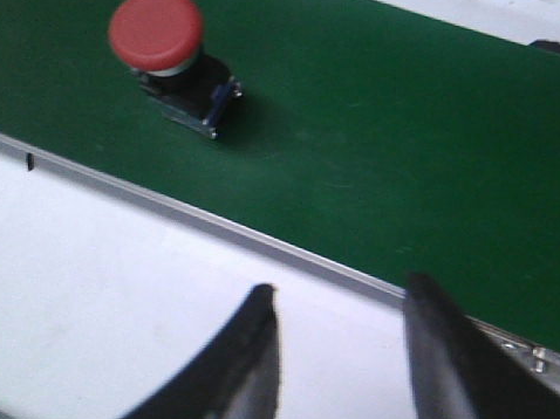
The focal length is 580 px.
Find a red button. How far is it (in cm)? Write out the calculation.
Pixel: (156, 27)
Opposite edges: (109, 30), (202, 30)
Apparent size = 202 - 109 = 93 px
Actual size ≈ 3.5 cm
Depth = focal length × actual size / apparent size = 580 × 3.5 / 93 = 21.8 cm
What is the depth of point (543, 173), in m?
0.286
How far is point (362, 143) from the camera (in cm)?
29.5
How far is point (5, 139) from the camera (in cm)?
31.3
